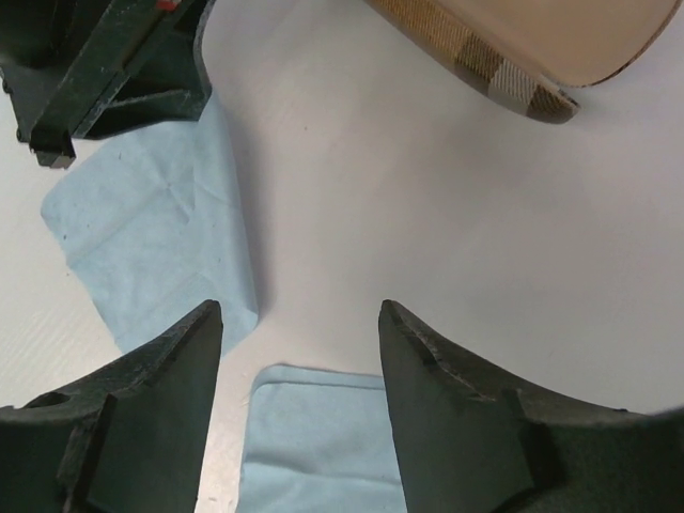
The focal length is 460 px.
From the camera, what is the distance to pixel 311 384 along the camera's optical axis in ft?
0.68

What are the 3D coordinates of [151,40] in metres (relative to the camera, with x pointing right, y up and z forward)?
(-0.057, 0.064, 0.131)

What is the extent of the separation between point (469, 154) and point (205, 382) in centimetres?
16.1

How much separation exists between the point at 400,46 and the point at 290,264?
0.12 metres

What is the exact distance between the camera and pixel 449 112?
0.23 meters

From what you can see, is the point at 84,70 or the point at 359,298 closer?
the point at 84,70

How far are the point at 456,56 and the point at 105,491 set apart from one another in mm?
177

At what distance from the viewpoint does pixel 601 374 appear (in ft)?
0.65

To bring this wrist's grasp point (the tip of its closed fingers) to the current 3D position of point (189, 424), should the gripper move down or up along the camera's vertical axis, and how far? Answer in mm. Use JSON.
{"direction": "down", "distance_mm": 22}

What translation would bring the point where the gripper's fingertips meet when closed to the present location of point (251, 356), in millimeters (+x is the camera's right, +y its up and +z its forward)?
(-29, -30, 66)

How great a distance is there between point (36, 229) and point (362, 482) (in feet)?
0.70

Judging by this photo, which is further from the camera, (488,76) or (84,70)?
(488,76)

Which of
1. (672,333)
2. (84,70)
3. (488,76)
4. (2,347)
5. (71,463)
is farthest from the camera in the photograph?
(2,347)

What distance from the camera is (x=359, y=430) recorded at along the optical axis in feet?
0.66

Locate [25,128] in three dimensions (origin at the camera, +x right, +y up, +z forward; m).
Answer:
(-0.107, 0.043, 0.145)

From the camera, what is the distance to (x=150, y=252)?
0.23m

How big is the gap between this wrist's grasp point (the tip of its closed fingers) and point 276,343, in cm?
7.2

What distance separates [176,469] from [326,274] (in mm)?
133

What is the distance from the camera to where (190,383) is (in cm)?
10.4

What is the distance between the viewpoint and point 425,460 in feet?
0.32

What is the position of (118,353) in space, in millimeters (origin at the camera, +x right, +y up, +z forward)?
(-113, -49, 222)

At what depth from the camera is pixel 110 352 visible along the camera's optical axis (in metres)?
0.22

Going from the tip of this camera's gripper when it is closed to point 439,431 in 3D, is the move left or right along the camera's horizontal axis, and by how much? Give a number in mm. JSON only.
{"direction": "right", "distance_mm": 32}

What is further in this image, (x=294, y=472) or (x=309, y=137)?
(x=309, y=137)

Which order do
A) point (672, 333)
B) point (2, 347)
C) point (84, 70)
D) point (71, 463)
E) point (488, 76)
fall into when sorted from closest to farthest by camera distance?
point (71, 463), point (84, 70), point (488, 76), point (672, 333), point (2, 347)

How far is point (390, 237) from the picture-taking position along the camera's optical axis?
21.8cm

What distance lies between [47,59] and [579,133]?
21.4cm
